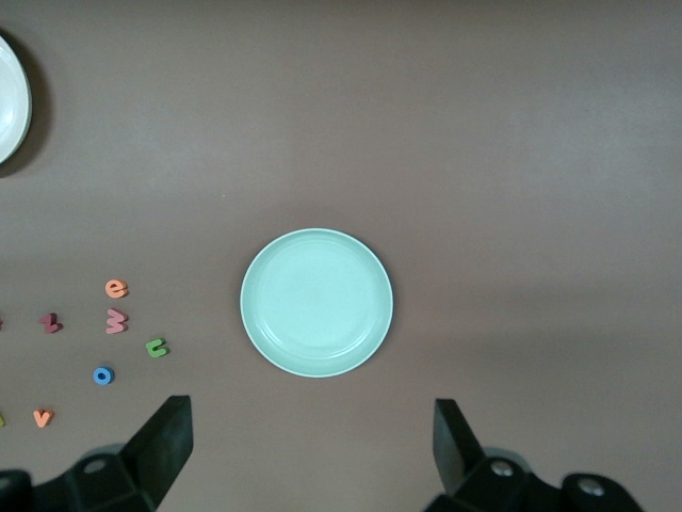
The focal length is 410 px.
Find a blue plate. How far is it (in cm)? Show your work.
Position in the image: (315, 288)
Edges: (241, 302), (392, 302)
Size in pixels = 392 - 241 = 151 px
True size ~ 19.8 cm
Distance = focal length * true size / size in pixels = 410 * 19.8 / 151 = 53.8 cm
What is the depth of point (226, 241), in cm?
55.5
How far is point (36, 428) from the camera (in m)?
0.599
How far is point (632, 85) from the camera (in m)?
0.515
